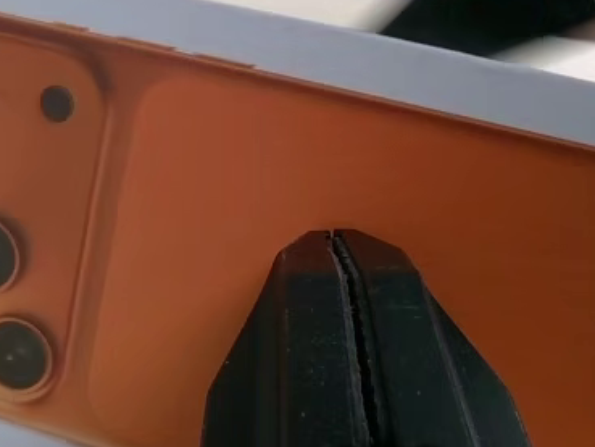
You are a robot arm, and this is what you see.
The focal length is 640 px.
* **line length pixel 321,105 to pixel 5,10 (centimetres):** 6
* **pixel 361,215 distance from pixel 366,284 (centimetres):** 3
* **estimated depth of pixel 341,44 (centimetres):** 10
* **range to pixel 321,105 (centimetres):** 10
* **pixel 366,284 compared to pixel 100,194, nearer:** pixel 366,284
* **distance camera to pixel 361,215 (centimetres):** 10
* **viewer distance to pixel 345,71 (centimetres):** 10
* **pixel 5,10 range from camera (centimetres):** 11
